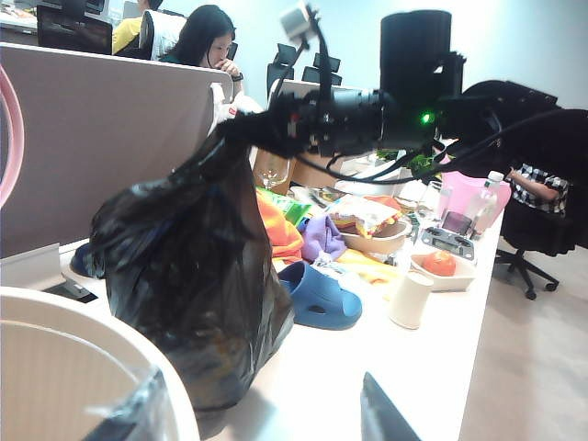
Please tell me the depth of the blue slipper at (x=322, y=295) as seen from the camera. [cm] Around 74.6 centimetres
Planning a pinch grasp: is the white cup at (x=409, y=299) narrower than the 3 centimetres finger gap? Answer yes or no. No
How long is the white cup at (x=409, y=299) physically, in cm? Around 11.2 centimetres
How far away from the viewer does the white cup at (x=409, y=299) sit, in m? Around 0.808 metres
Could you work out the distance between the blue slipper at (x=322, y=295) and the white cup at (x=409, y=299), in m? Around 0.184 metres
